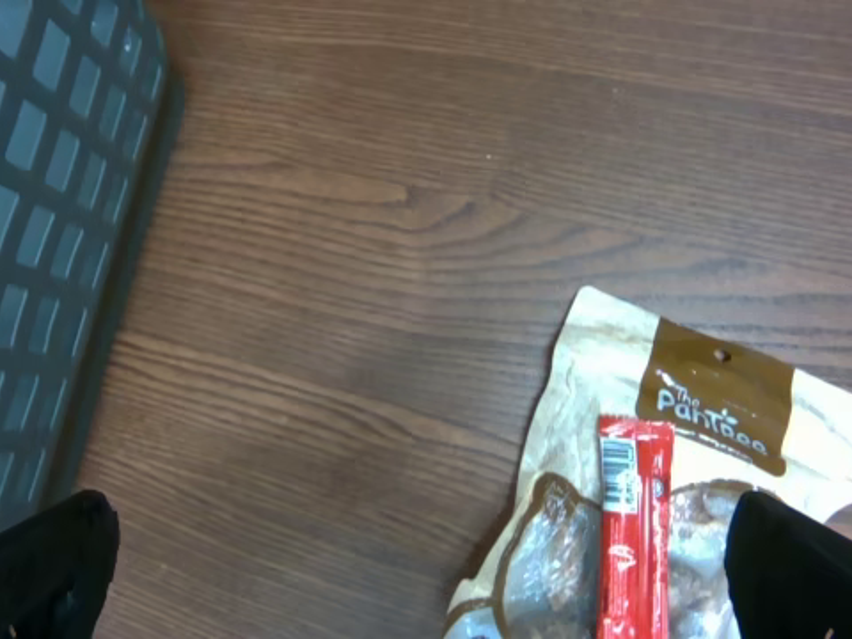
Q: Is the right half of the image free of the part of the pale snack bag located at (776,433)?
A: no
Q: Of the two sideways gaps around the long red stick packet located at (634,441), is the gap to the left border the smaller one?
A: no
